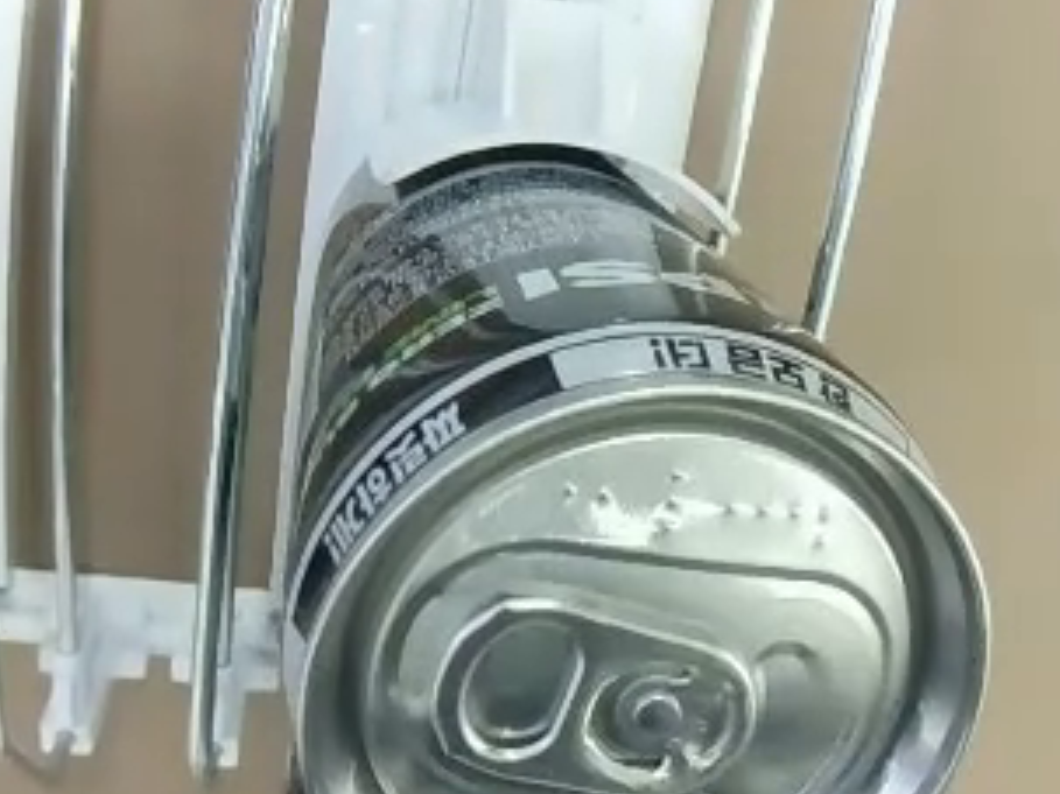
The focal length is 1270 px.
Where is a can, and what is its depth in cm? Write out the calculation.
Position in the image: (638, 589)
Endpoints: (292, 561), (974, 561)
Apparent size = 974 - 292 = 682 px
Physical size ≈ 5.1 cm
Distance = focal length × physical size / apparent size = 1270 × 5.1 / 682 = 9.5 cm
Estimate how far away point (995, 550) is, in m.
0.263
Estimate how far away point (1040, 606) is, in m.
0.270
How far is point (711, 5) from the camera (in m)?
0.209
